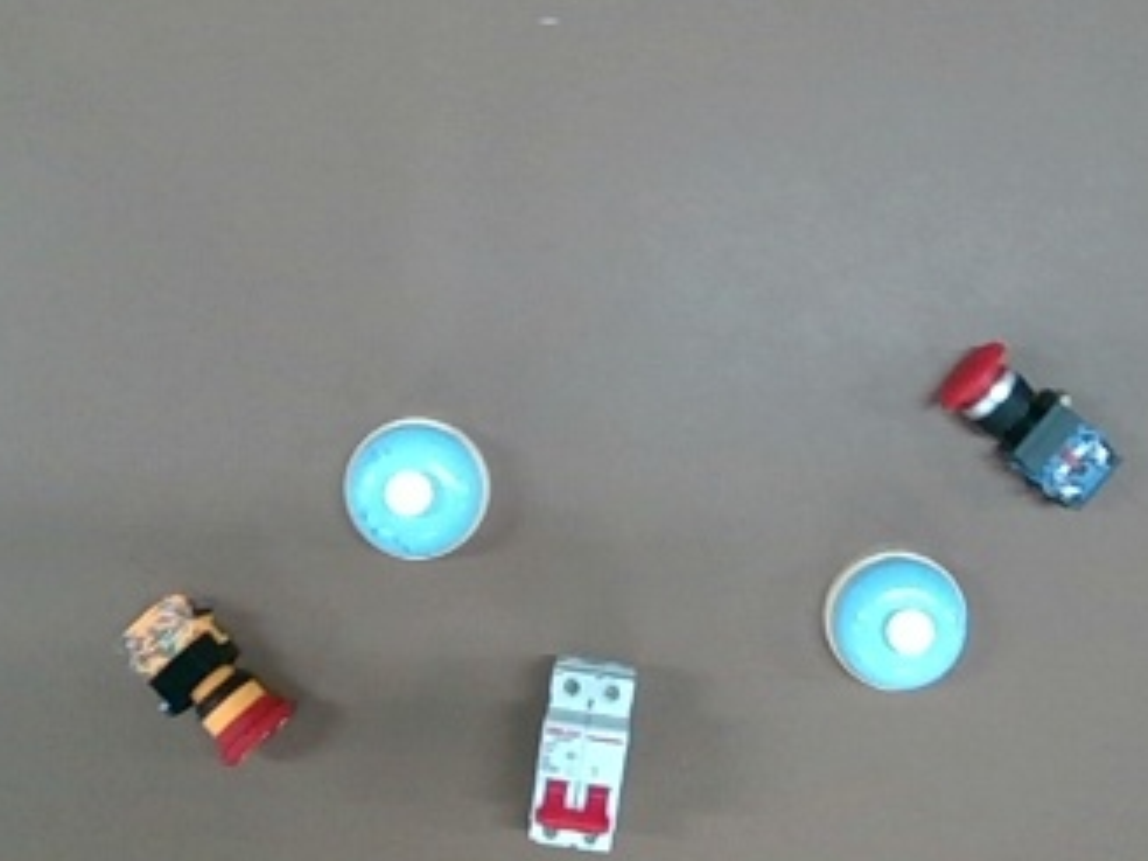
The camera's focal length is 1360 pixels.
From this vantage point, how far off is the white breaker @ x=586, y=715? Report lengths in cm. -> 57.6 cm
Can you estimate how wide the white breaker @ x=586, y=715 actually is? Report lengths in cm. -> 3.6 cm
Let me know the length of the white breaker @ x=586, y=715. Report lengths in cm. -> 7.6 cm
